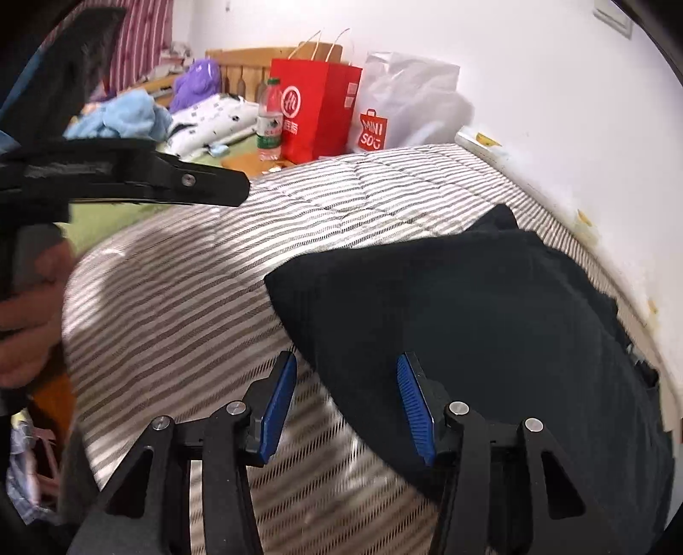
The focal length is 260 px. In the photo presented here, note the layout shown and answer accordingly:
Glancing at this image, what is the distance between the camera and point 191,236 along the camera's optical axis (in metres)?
0.196

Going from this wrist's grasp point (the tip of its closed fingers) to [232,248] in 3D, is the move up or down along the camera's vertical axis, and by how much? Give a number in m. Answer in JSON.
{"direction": "up", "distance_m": 0.072}

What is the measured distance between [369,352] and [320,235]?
4.67 inches

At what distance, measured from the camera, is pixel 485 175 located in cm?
37.5

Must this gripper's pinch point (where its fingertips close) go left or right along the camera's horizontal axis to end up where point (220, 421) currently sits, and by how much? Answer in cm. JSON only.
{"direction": "left", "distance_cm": 3.9}

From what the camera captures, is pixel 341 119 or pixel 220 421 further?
pixel 341 119

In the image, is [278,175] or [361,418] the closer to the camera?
[361,418]

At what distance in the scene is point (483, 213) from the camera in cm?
29.4

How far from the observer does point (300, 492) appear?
10.0cm

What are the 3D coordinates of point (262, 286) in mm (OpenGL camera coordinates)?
(-58, 5, -178)

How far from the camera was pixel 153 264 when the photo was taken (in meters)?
0.173

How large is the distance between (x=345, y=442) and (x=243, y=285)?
0.122 metres

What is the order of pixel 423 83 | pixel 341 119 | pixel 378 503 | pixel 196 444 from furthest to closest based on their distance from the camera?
pixel 341 119 > pixel 423 83 > pixel 378 503 > pixel 196 444

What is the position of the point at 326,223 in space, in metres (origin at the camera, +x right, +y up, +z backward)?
(-0.017, 0.062, -0.229)

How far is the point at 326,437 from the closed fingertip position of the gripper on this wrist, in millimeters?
39

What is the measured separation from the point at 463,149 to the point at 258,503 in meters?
0.580

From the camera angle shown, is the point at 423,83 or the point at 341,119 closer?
the point at 423,83

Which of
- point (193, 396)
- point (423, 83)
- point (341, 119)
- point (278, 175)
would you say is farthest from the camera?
point (341, 119)

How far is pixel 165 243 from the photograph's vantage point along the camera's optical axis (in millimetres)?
187

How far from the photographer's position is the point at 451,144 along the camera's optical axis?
439 mm

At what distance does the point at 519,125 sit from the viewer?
331 millimetres

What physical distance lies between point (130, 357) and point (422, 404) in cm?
17.4

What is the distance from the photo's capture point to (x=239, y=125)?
0.746 meters

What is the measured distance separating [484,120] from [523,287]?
390 mm

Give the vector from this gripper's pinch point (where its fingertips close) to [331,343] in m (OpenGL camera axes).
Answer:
(-0.009, 0.010, -0.009)

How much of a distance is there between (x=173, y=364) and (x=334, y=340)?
101 mm

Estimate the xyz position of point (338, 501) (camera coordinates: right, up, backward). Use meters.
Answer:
(-0.004, -0.101, -0.099)
